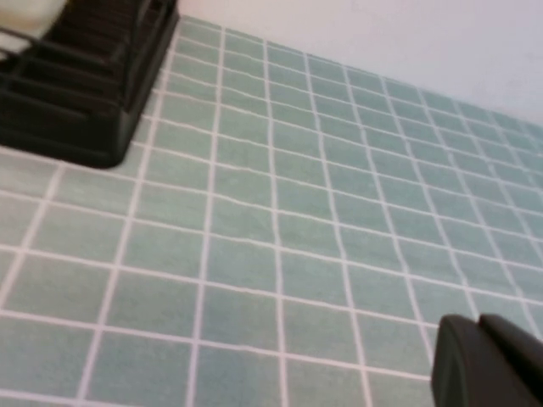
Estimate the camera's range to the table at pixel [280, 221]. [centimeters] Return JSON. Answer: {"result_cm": 34.0}
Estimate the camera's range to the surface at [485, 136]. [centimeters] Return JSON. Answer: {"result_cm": 54.8}
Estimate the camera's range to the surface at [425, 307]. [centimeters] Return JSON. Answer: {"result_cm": 33.0}
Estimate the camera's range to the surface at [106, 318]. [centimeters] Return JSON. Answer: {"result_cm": 24.7}
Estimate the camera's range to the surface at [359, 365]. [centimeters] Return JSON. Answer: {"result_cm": 27.9}
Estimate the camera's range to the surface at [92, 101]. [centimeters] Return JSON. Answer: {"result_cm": 31.0}
